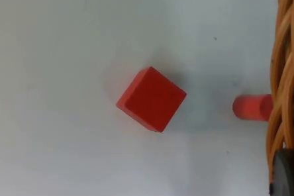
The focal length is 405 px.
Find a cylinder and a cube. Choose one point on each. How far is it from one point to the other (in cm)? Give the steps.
Cylinder: at (253, 107), depth ~ 43.2 cm
Cube: at (152, 98), depth ~ 39.8 cm
Difference in the image plane ~ 10.8 cm
Depth difference = 43.2 - 39.8 = 3.4 cm
Total distance = sqrt(difference in the image plane**2 + depth difference**2) = sqrt(10.8**2 + 3.4**2) = 11.3 cm
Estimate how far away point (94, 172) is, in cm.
42.6
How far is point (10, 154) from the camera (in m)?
0.41
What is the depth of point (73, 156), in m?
0.42
